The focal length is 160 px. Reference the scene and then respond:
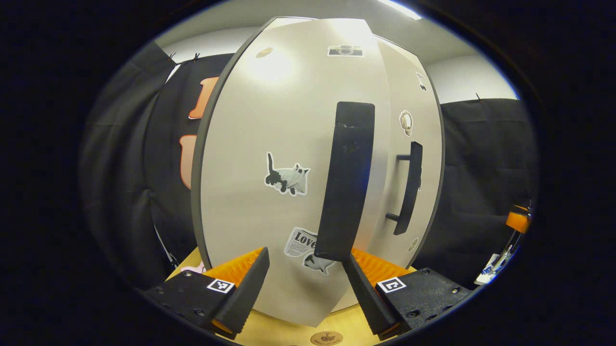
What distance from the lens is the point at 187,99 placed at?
543 mm

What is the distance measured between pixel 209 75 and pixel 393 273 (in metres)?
1.063

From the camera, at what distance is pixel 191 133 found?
57.2cm

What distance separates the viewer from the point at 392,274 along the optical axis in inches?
3.08

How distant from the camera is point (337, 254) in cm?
12.1

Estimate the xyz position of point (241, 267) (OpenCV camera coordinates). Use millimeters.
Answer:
(-53, 85, 95)

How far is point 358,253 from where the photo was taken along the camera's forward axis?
123mm

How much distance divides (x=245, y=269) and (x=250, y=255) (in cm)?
2.5

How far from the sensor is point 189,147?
574 millimetres

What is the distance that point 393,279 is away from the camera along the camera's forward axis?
67 mm

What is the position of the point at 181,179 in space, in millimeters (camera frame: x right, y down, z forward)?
(-621, 26, 581)

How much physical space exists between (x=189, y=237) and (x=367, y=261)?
91.7 centimetres

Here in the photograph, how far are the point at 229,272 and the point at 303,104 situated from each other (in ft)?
0.615

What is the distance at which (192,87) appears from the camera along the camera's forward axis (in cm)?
53.9

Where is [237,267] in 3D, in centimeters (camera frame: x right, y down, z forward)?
(-5.6, 8.5, 9.4)

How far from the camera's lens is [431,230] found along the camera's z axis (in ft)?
1.520
